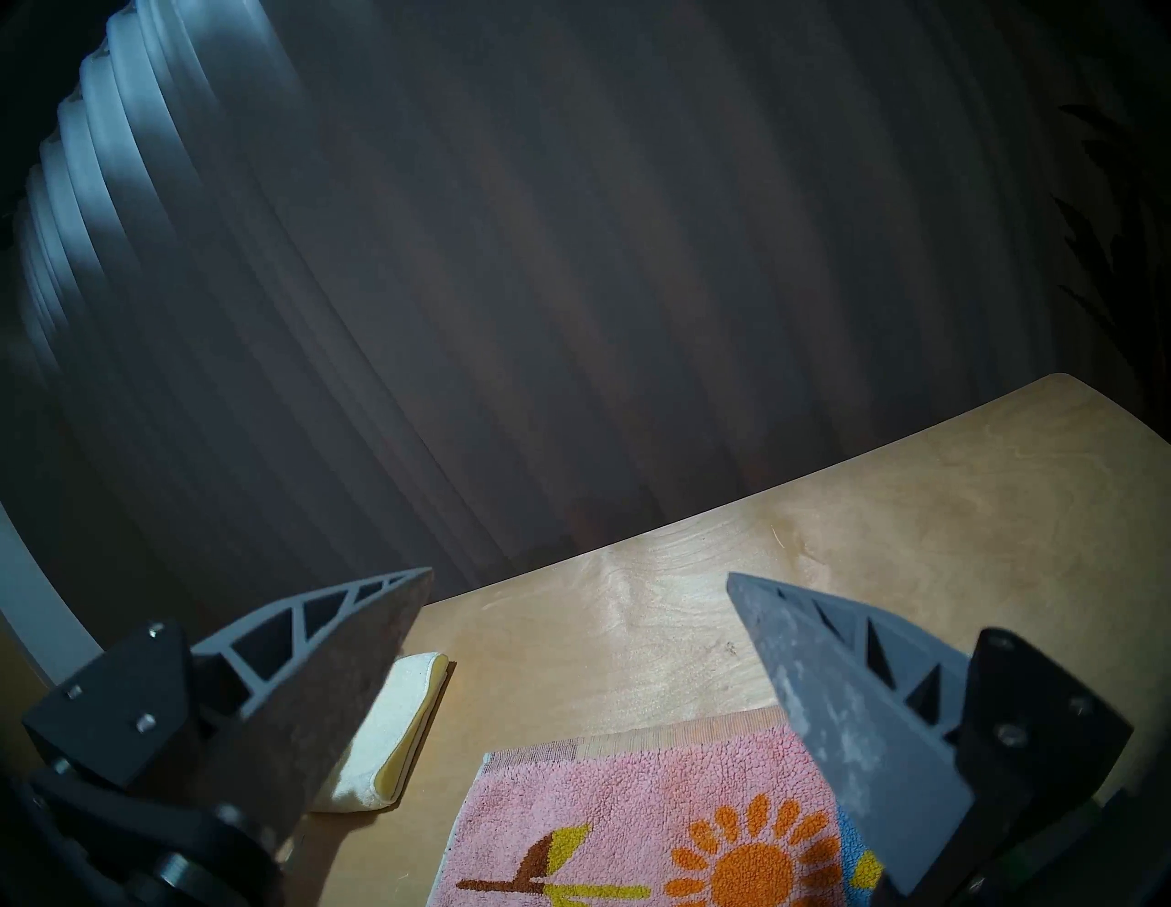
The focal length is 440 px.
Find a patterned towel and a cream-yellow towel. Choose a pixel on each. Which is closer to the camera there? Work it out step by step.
Patterned towel: at (717, 810), depth ≈ 22.8 cm
Cream-yellow towel: at (367, 776), depth ≈ 37.1 cm
Compare the depths: 22.8 < 37.1
Closer: patterned towel
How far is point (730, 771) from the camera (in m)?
0.24
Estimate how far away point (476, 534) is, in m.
1.27
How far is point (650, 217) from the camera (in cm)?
81.7
